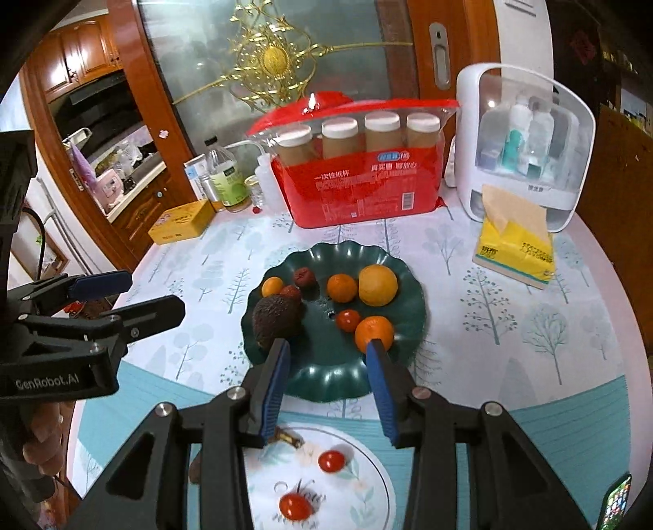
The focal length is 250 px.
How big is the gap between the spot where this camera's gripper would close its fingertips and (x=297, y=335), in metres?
0.20

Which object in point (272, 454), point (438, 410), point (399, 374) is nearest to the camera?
point (438, 410)

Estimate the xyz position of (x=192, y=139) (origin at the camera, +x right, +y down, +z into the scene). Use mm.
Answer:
(-371, -387, 529)

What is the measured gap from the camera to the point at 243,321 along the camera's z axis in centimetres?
32.3

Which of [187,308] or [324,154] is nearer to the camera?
[324,154]

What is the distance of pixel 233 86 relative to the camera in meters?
0.42

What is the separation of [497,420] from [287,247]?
16.61 inches

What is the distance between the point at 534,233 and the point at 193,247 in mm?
669

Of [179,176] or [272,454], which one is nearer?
[272,454]

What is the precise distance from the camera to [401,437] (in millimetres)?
65

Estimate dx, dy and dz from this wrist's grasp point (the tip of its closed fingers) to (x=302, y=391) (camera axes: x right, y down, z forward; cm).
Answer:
(-2.8, 8.6, 12.4)

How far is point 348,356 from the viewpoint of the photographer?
0.949 feet

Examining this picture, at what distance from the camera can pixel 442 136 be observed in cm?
31.8

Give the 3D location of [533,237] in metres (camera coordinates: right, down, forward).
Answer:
(0.305, -0.064, 0.273)

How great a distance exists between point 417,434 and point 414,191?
0.40 m

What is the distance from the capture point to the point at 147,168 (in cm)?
120.8

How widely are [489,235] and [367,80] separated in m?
0.42

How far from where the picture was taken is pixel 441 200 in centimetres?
45.1

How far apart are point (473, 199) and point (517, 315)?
0.699ft

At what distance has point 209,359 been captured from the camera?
0.32 metres

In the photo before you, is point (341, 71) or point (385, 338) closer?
point (385, 338)

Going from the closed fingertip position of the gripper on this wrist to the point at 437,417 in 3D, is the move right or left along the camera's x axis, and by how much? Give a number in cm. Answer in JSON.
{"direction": "right", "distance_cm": 3.4}

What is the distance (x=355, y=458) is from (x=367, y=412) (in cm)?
5.4

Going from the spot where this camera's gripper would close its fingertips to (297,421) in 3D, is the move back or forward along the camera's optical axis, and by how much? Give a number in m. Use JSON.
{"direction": "forward", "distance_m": 0.122}

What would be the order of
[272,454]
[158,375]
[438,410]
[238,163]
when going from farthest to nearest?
[238,163] → [158,375] → [272,454] → [438,410]

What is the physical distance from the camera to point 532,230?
27.6 centimetres

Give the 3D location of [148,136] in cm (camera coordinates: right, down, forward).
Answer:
(-161.1, -130.0, 153.1)
